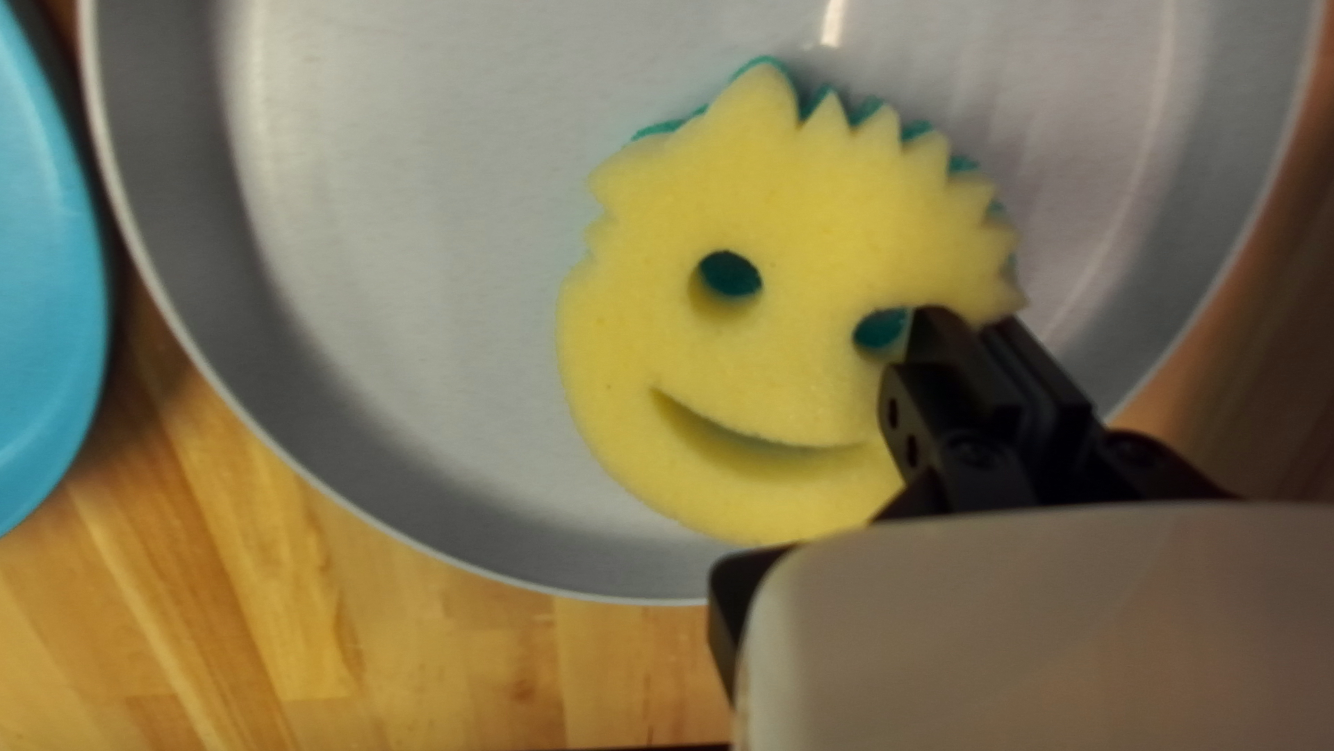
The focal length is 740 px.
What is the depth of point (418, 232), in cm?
18.2
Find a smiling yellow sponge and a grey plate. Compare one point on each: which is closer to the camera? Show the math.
Smiling yellow sponge: pixel (799, 222), depth ≈ 14.7 cm
Grey plate: pixel (354, 144), depth ≈ 17.0 cm
Depths: 14.7 < 17.0
Closer: smiling yellow sponge
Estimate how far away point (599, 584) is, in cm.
22.2
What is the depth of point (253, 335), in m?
0.182
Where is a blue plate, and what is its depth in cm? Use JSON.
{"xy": [53, 264], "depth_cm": 17.9}
